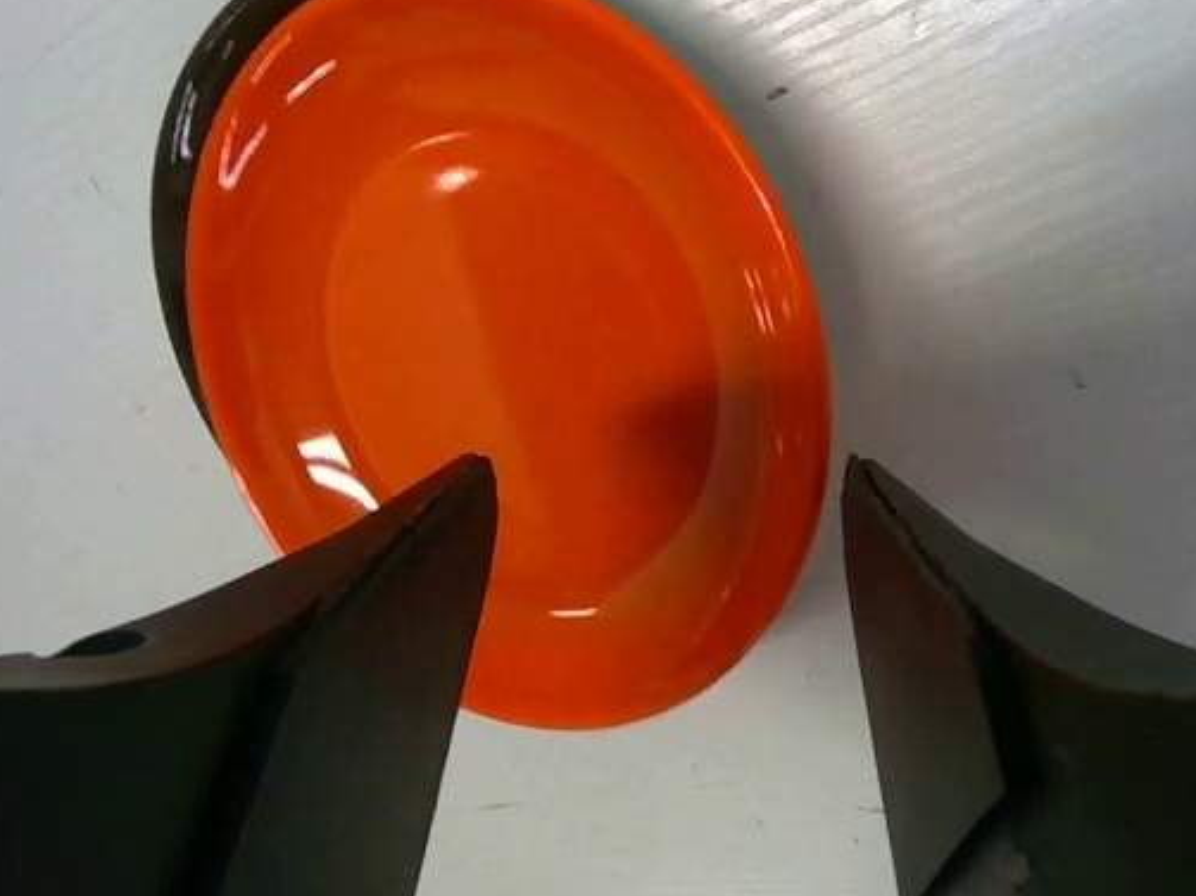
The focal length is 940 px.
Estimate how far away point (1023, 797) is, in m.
0.069
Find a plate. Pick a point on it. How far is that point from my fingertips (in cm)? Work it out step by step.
Where the fingertips would meet: pixel (667, 481), depth ≈ 14.9 cm
Plate: pixel (495, 319), depth ≈ 19.5 cm
Forward = object depth − fingertip depth = 19.5 − 14.9 = 4.6 cm
Right of the fingertips ≈ -3.8 cm
Down from the fingertips ≈ -2.9 cm
Straight-line distance = √(forward² + right² + down²) = √(4.6² + (-3.8)² + (-2.9)²) = 6.6 cm
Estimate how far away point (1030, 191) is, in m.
0.156
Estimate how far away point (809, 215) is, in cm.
17.1
